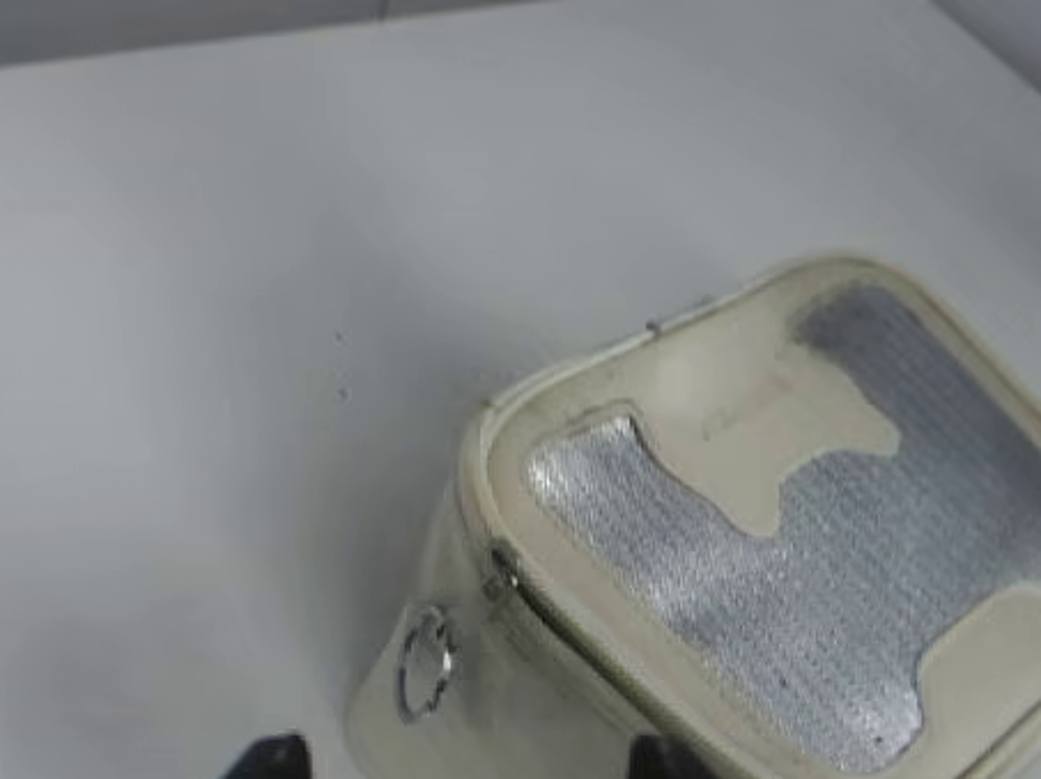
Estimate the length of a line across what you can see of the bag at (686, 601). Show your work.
Actual size ≈ 15.4 cm
Endpoints: (449, 490), (1027, 762)
Apparent size = √((1027 - 449)² + (762 - 490)²) = 639 px
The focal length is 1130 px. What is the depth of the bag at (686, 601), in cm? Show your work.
Depth = focal length × actual size / apparent size = 1130 × 15.4 / 639 = 27.2 cm
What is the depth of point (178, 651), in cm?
37.1
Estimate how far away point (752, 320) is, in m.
0.321
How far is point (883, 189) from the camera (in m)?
0.634
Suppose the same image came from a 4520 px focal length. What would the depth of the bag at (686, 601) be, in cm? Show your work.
Depth = focal length × actual size / apparent size = 4520 × 15.4 / 639 = 108.9 cm
